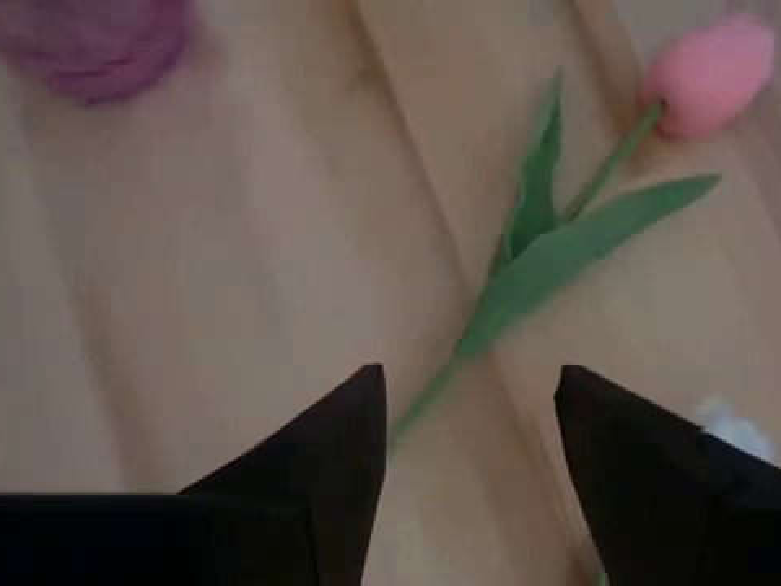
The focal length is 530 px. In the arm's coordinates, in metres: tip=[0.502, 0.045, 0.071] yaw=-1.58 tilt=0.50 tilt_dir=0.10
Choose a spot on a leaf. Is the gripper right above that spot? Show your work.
Leaf: pixel (532, 217)
Going straight down, the gripper lands at: (471, 379)
Offset right in the picture ≈ 0.022 m
Offset up in the picture ≈ 0.057 m
Picture right, in the arm's axes = (cos(yaw), sin(yaw)) = (cos(-1.58), sin(-1.58)) = (-0.009, -1.000)
Picture up, in the arm's axes = (-sin(yaw), cos(yaw)) = (1.000, -0.009)
Move = offset right * picture right + offset up * picture up = 0.022 * (-0.009, -1.000) + 0.057 * (1.000, -0.009) = (0.057, -0.023) m
Goal = tip + move = (0.502, 0.045) + (0.057, -0.023) = (0.559, 0.022) m
Length of the move = sqrt(0.057^2 + (-0.023)^2) = 0.061 m
Lined up (within 0.02 m)? 0.061 >= 0.02, so no
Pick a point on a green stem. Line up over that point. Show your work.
Green stem: pixel (627, 147)
Going straight down, the gripper lands at: (471, 379)
Offset right in the picture ≈ 0.057 m
Offset up in the picture ≈ 0.085 m
Picture right, in the arm's axes = (cos(yaw), sin(yaw)) = (cos(-1.58), sin(-1.58)) = (-0.009, -1.000)
Picture up, in the arm's axes = (-sin(yaw), cos(yaw)) = (1.000, -0.009)
Move = offset right * picture right + offset up * picture up = 0.057 * (-0.009, -1.000) + 0.085 * (1.000, -0.009) = (0.084, -0.058) m
Goal = tip + move = (0.502, 0.045) + (0.084, -0.058) = (0.586, -0.013) m
Length of the move = sqrt(0.084^2 + (-0.058)^2) = 0.102 m
Lined up to begin with (within 0.02 m)? 0.102 >= 0.02, so no
